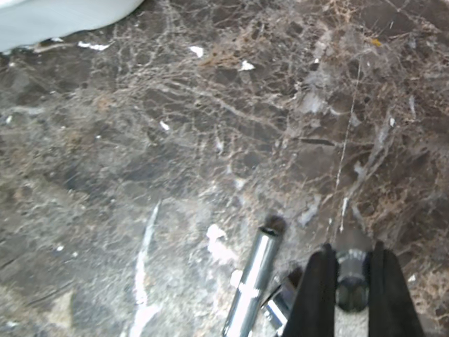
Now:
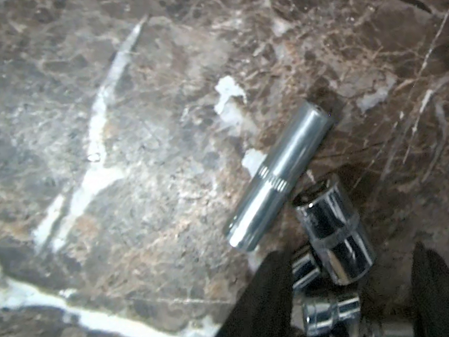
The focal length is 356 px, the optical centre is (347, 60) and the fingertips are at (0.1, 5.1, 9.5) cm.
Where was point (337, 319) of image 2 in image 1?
out of view
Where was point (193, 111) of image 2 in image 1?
[195, 253]
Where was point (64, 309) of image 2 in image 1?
out of view
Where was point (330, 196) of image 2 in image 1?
[285, 292]
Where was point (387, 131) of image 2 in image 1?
[323, 235]
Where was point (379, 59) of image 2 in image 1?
[306, 186]
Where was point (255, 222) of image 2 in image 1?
[243, 323]
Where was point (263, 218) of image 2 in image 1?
[246, 320]
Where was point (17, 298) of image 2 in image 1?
out of view
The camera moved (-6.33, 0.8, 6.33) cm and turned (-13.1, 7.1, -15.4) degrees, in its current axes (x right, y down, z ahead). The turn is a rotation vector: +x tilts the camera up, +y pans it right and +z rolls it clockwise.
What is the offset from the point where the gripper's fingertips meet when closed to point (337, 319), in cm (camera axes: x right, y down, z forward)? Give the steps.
Same point in image 1: out of view, so can't triangulate
Depth by eye ≈ 11.1 cm
Right of the camera ≈ -0.3 cm
Down from the camera ≈ 7.6 cm
From the fingertips = (right, down, depth) - fingertips = (-0.3, 7.6, 11.1) - (0.1, 5.1, 9.5) = (-0.4, 2.5, 1.6) cm
Between the fingers? no
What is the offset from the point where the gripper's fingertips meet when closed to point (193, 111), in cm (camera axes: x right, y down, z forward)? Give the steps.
Same point in image 1: (195, 253)
Lens distortion: small
With the camera's turn undone = (195, 253) rotated by (13.1, -7.1, 15.4) degrees = (119, 117)
Disparity in x = 119 - 193 = -74 px
Pixels from centre = 119 - 347 = -228 px
Depth = (focal length · move right - pixels from centre · move ahead) / disparity = (356 · (-6.33) - (-228) · 6.33) / (-74) = (-2253.48 - (-1443.24)) / (-74) = -810.24 / (-74) = 10.9 cm
Right of the camera ≈ -4.7 cm
Down from the camera ≈ 1.4 cm
From the fingertips = (right, down, depth) - fingertips = (-4.7, 1.4, 10.9) - (0.1, 5.1, 9.5) = (-4.8, -3.7, 1.4) cm
Between the fingers? no
